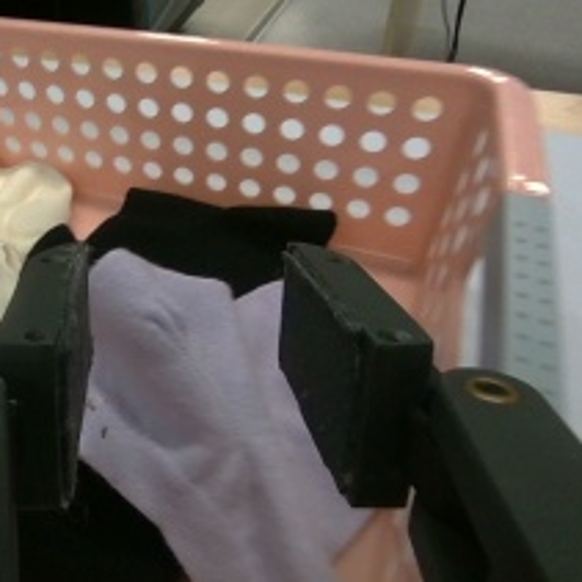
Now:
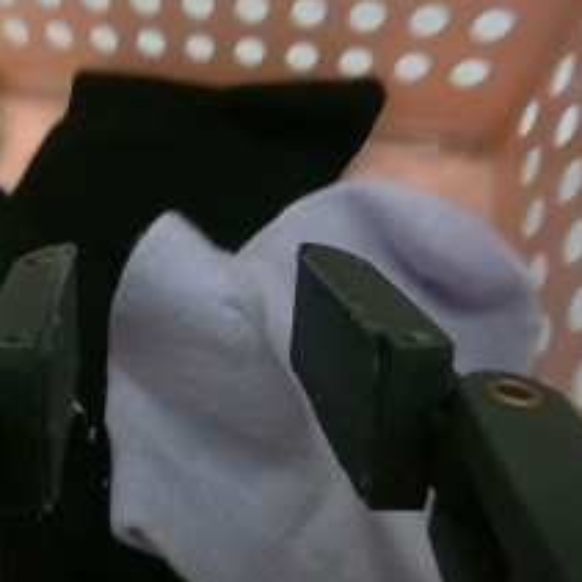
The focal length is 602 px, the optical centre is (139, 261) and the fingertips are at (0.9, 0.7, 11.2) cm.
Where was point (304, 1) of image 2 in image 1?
[285, 157]
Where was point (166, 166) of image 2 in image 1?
[183, 253]
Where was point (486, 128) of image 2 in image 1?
[413, 260]
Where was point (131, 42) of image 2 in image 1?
[170, 174]
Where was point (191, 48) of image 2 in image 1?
[210, 181]
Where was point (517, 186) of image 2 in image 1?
[430, 292]
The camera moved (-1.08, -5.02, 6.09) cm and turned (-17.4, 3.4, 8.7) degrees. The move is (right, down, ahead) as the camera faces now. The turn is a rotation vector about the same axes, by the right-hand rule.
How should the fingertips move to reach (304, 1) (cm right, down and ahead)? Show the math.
Same point in image 1: (285, 157)
Lens distortion: small
Corrected for the turn = (285, 157) rotated by (17.4, -3.4, -8.7) degrees = (228, -66)
Shift in x = 228 - 304 = -76 px
Pixels from centre = 228 - 139 = 89 px
Depth = (focal length * move right - pixels from centre * move ahead) / shift = (602 * (-1.08) - 89 * 6.09) / (-76) = (-650.16 - 542.01) / (-76) = -1192.17 / (-76) = 15.7 cm
Right of the camera = (x - centre x) * depth / focal length = (304 - 139) * 15.7 / 602 = 4.3 cm
Down from the camera = (y - centre y) * depth / focal length = (1 - 261) * 15.7 / 602 = -6.8 cm
Offset = (right, down, depth) - fingertips = (4.3, -6.8, 15.7) - (0.9, 0.7, 11.2) = (3.4, -7.5, 4.5) cm
Between the fingers? no
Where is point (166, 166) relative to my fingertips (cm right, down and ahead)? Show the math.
Same point in image 1: (183, 253)
Lens distortion: small
Corrected for the turn = (183, 253) rotated by (17.4, -3.4, -8.7) degrees = (132, 60)
Shift in y = 60 - 166 = -106 px
Pixels from centre = 60 - 261 = -201 px
Depth = (focal length * move down - pixels from centre * move ahead) / shift = (602 * (-5.02) - (-201) * 6.09) / (-106) = (-3022.04 - (-1224.09)) / (-106) = -1797.95 / (-106) = 17.0 cm
Right of the camera = (x - centre x) * depth / focal length = (166 - 139) * 17.0 / 602 = 0.8 cm
Down from the camera = (y - centre y) * depth / focal length = (166 - 261) * 17.0 / 602 = -2.7 cm
Offset = (right, down, depth) - fingertips = (0.8, -2.7, 17.0) - (0.9, 0.7, 11.2) = (-0.1, -3.4, 5.8) cm
Between the fingers? no
